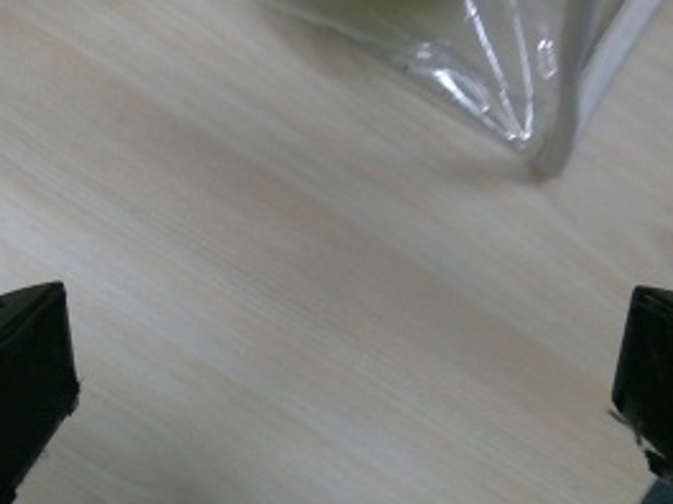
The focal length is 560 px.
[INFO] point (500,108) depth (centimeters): 23.1
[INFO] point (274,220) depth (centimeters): 22.5
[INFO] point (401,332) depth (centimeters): 23.2
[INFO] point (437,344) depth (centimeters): 23.3
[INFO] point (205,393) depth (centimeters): 22.5
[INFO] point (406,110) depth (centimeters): 22.8
